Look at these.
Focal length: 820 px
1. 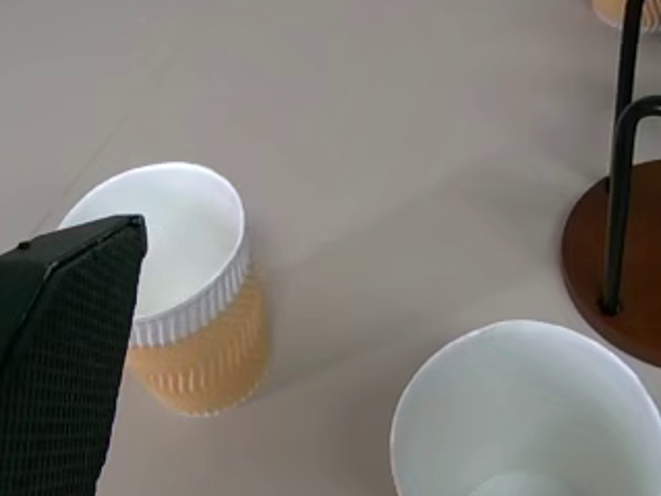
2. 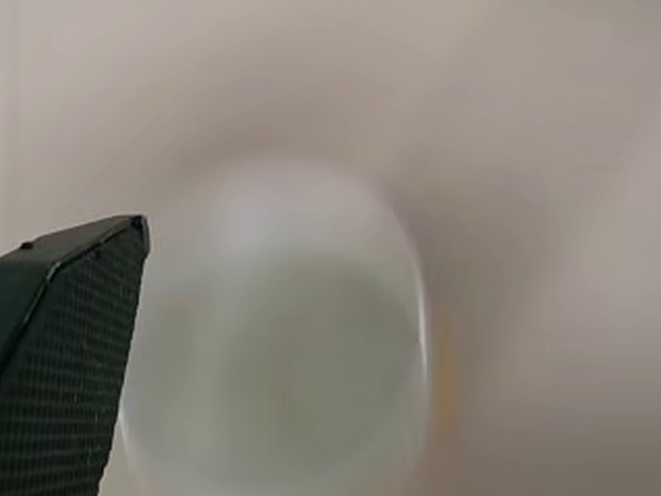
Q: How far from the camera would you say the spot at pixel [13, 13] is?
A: Approx. 34.3 cm
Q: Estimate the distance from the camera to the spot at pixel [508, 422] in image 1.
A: Approx. 27.0 cm
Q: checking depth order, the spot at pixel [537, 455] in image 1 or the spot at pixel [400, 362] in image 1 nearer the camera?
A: The spot at pixel [537, 455] in image 1
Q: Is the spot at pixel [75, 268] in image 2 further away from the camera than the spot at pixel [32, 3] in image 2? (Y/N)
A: N
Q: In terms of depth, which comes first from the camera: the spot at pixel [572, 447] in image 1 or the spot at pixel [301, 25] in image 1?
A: The spot at pixel [572, 447] in image 1
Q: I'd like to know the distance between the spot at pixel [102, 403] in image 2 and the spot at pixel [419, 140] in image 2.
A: Approx. 19.3 cm
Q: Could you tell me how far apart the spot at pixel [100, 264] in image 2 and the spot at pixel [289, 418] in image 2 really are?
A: Approx. 17.7 cm
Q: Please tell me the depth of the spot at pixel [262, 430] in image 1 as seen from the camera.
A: Approx. 34.1 cm
